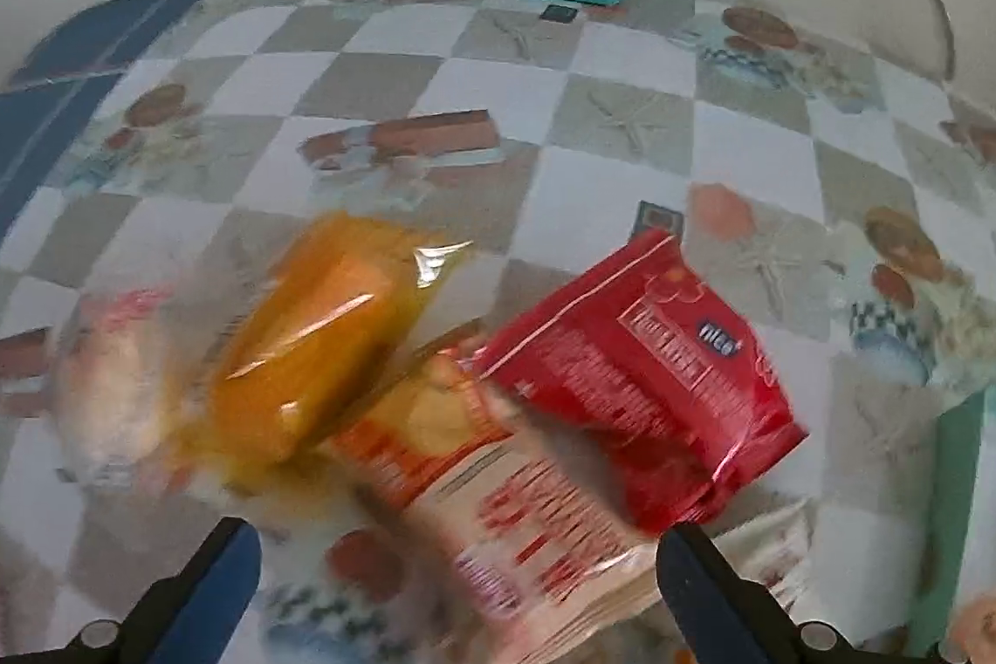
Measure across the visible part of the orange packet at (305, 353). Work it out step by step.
Actual span: about 9.2 cm
Opposite edges: (227, 466), (397, 223)
Span in pixels = sqrt((397 - 227)^2 + (466 - 223)^2) = 297 px
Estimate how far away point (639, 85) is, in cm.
23.2
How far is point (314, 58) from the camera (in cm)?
26.8
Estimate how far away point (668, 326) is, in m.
0.136
